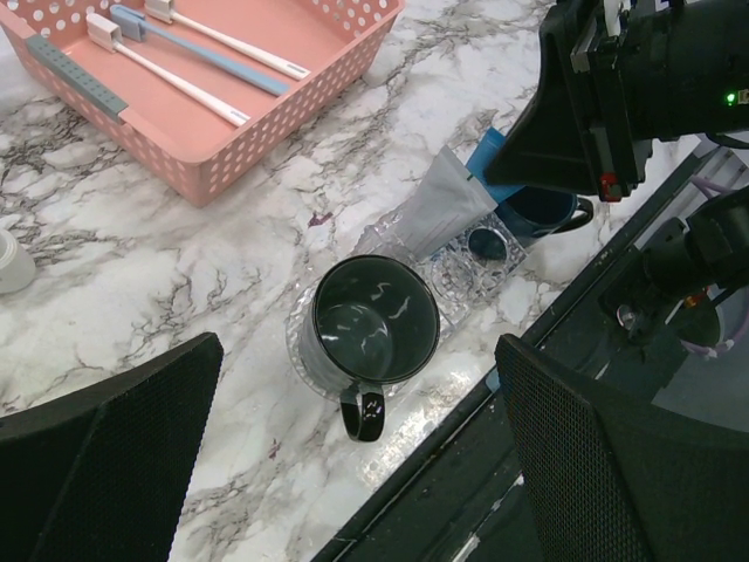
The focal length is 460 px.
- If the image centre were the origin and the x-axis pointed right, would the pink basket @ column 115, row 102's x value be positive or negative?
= negative
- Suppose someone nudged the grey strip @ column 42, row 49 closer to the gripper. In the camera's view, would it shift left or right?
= right
